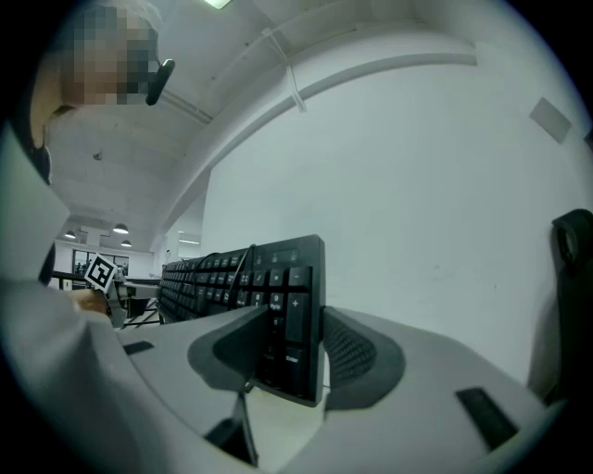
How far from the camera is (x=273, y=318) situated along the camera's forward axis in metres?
0.105

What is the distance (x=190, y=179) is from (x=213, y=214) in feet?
3.312

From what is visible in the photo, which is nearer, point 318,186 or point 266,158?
point 318,186

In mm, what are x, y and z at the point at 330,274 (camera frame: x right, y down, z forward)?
(111, 129, 468)

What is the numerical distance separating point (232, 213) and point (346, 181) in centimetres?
69.6

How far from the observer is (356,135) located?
0.481 m

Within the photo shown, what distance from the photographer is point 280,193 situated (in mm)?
643

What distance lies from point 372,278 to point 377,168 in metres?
0.378

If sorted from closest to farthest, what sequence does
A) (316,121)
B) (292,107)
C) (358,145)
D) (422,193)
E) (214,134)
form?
(422,193) < (358,145) < (316,121) < (292,107) < (214,134)

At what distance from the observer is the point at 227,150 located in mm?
1016

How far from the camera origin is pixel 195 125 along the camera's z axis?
173.8 centimetres

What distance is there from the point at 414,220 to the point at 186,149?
143.77 inches

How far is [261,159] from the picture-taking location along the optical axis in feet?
2.502

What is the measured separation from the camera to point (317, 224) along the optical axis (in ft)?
1.713

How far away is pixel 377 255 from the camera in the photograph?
1.303 feet

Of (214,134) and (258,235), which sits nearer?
(258,235)

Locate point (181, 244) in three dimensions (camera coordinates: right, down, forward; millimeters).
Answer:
(-3651, 235, 3609)

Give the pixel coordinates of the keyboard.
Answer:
(222, 277)
